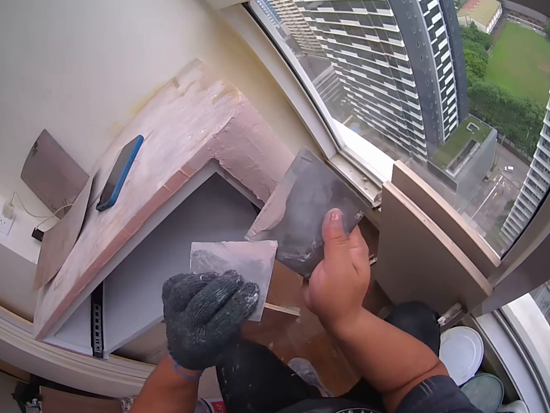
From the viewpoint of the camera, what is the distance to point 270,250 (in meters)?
0.28

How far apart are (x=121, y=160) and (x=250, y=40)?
47.3 centimetres

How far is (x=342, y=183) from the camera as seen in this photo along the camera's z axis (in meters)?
0.24

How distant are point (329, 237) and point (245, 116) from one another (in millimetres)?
182

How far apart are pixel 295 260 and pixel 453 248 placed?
12.63 inches

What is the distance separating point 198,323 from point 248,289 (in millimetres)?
65

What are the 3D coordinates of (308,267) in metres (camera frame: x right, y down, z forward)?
(0.037, 0.066, 0.269)

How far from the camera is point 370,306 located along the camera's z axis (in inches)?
32.88

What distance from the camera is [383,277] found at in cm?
77.6

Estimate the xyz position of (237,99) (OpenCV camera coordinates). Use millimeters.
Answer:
(-46, -137, 302)

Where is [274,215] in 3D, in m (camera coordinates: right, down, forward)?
(-0.001, 0.010, 0.272)

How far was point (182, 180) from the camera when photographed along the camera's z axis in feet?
1.00

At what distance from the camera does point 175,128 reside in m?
0.38

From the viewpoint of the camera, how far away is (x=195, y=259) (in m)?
0.31

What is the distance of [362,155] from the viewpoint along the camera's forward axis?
151.8cm

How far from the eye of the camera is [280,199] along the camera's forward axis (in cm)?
26.7
